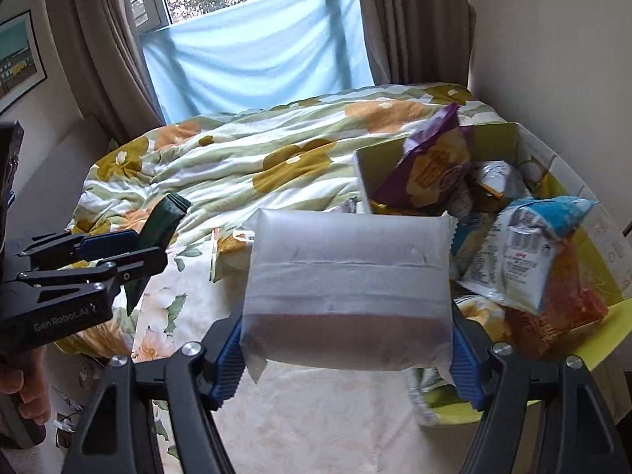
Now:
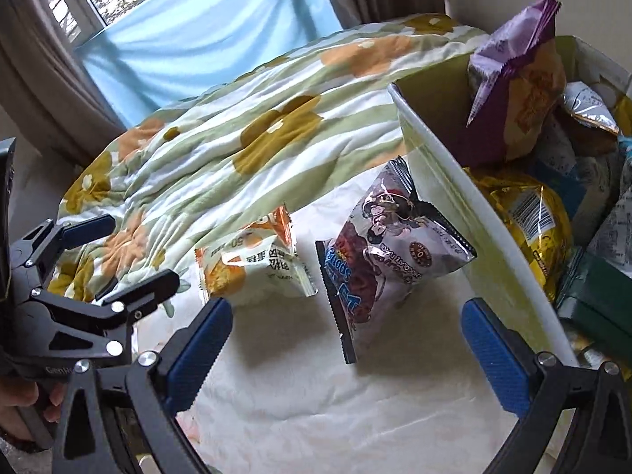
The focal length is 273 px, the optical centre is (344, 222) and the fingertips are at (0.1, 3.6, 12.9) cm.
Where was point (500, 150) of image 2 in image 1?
[405, 198]
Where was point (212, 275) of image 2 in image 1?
[223, 242]
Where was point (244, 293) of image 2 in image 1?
[239, 257]
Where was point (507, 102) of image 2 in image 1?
[411, 169]
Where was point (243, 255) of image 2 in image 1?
[247, 234]
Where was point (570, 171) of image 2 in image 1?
[460, 219]
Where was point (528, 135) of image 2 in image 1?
[427, 191]
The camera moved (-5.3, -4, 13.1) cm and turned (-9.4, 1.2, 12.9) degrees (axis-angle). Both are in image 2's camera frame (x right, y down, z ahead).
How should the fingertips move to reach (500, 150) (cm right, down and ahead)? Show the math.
In image 1: (405, 198)
Lens distortion: too large to triangulate
Estimated depth ≈ 15.0 cm
Right of the camera ≈ 10.0 cm
Down from the camera ≈ -4.7 cm
From the fingertips = (right, down, depth) - fingertips = (10.0, -4.7, 15.0) - (0.1, 3.6, 12.9) = (9.9, -8.3, 2.1) cm
Is that point where the fingertips would close? no
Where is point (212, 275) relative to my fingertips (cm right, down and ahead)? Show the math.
In image 1: (223, 242)
Lens distortion: noticeable, but triangulation still works here
Corrected for the turn = (223, 242) rotated by (9.4, -1.2, -12.9) degrees = (220, 225)
Shift in y = 225 - 275 = -50 px
Pixels from centre = 225 - 222 = 3 px
Depth = (focal length · move down - pixels from centre · move ahead) / shift = (273 · (-4) - 3 · 13.1) / (-50) = (-1092 - 39.3) / (-50) = -1131.3 / (-50) = 22.6 cm
Right of the camera ≈ -12.2 cm
Down from the camera ≈ 4.8 cm
From the fingertips = (right, down, depth) - fingertips = (-12.2, 4.8, 22.6) - (0.1, 3.6, 12.9) = (-12.3, 1.2, 9.7) cm
Is that point where the fingertips would close? no
